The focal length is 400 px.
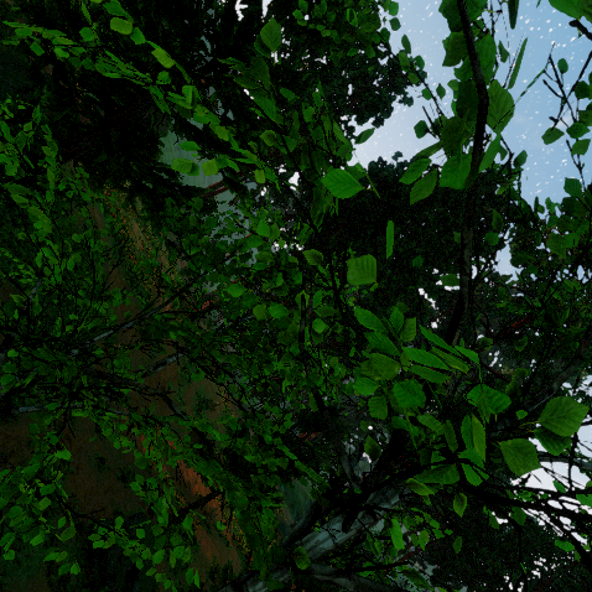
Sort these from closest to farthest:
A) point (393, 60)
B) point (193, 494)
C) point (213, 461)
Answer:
1. point (213, 461)
2. point (193, 494)
3. point (393, 60)

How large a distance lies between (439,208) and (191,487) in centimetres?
3631

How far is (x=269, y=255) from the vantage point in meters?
5.47

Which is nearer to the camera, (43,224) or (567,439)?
(567,439)

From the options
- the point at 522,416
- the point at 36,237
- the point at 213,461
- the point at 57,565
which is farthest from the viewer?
the point at 57,565

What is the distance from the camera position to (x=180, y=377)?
84.9 feet

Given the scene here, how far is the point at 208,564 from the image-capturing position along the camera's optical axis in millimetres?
17417

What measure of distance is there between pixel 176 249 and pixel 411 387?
12.0 ft

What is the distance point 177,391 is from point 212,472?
24044 millimetres

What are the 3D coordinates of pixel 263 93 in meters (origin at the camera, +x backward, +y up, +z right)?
(-5.41, 2.59, -0.43)

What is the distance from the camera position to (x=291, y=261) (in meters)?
5.31

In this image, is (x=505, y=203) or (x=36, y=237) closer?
(x=36, y=237)

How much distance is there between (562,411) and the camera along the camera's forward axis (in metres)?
2.66

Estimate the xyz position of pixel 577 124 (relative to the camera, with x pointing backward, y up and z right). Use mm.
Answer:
(-4105, 1669, 2783)

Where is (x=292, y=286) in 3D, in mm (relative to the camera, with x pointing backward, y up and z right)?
(-5700, 106, -48)

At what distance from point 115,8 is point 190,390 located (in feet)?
85.6

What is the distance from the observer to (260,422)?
382cm

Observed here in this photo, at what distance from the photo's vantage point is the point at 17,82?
14293 mm

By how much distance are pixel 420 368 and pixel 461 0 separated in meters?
2.63

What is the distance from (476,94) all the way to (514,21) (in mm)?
504

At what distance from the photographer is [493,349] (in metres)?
75.9

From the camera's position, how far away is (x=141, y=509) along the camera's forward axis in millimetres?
14562

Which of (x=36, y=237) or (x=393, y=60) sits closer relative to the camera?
(x=36, y=237)
